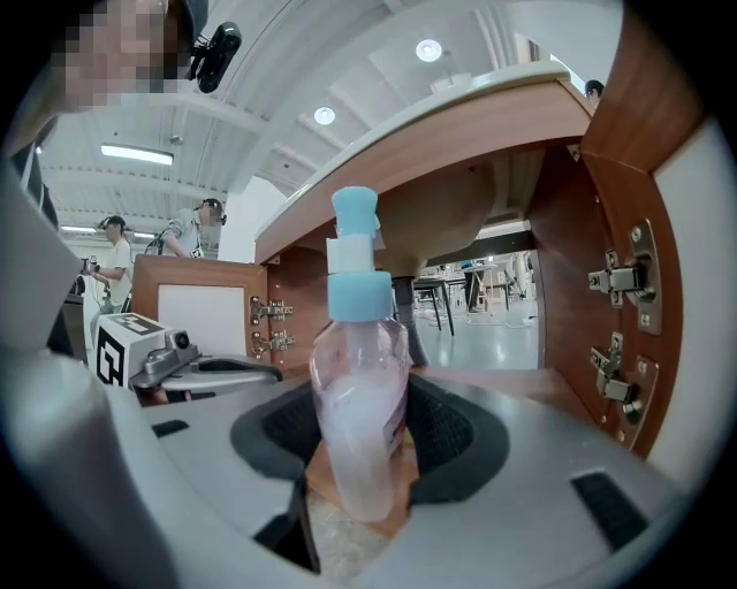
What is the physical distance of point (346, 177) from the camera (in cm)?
18.6

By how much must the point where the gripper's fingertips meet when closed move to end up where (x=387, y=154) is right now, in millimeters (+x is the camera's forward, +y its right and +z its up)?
(44, 27, 194)

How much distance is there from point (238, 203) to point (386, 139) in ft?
11.789

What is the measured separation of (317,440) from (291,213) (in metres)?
0.304

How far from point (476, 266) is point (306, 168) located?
682.1 cm

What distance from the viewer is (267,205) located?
3.276m

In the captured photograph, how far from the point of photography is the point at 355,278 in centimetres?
6.4

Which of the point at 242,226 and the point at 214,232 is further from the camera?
the point at 214,232

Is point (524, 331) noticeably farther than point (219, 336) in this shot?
Yes

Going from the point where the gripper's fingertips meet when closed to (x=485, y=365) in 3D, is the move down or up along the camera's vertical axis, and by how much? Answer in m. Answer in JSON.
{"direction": "down", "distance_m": 0.252}

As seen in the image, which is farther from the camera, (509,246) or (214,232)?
(214,232)

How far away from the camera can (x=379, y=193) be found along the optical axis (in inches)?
6.19

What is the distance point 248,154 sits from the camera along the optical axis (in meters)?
1.671

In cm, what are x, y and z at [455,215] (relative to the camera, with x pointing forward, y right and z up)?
(21.9, 12.4, 10.7)

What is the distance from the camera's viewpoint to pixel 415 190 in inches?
8.38

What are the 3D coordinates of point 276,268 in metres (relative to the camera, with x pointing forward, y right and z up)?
(0.413, -0.233, 0.059)

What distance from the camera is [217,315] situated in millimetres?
284

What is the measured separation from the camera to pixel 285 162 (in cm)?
515.2

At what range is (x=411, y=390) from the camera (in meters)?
0.078

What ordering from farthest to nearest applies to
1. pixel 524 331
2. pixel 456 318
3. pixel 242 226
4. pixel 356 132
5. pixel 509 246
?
pixel 356 132
pixel 242 226
pixel 456 318
pixel 524 331
pixel 509 246

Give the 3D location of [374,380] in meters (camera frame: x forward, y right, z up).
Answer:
(0.066, 0.003, -0.036)

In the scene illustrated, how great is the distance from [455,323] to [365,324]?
185.9cm

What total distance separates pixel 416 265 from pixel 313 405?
0.295m

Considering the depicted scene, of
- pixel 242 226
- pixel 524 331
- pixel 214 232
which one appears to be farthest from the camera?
pixel 214 232

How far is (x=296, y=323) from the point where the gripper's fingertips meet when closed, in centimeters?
38.1

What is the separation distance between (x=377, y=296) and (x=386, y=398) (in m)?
0.044

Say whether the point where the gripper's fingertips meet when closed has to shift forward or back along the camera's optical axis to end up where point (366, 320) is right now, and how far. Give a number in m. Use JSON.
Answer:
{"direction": "back", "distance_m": 0.042}
